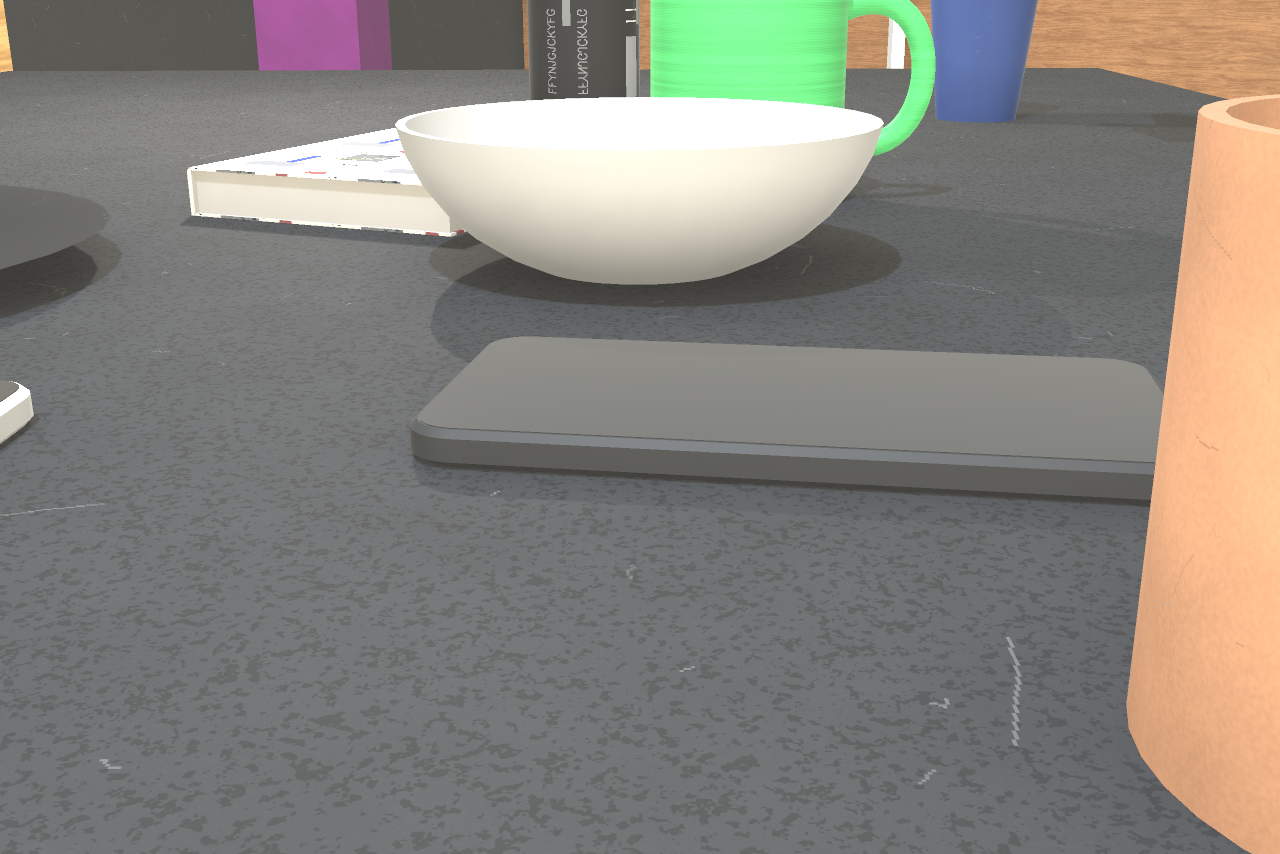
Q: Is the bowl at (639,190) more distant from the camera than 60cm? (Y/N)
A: N
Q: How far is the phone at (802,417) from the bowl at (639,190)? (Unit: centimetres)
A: 12.7cm
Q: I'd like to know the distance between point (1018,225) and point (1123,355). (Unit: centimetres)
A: 18.6cm
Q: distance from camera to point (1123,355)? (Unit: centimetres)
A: 35.6cm
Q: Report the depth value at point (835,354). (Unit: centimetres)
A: 32.8cm
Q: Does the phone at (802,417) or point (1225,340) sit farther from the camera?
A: The phone at (802,417)
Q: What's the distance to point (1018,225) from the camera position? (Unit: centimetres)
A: 53.2cm
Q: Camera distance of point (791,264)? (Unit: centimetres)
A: 46.5cm
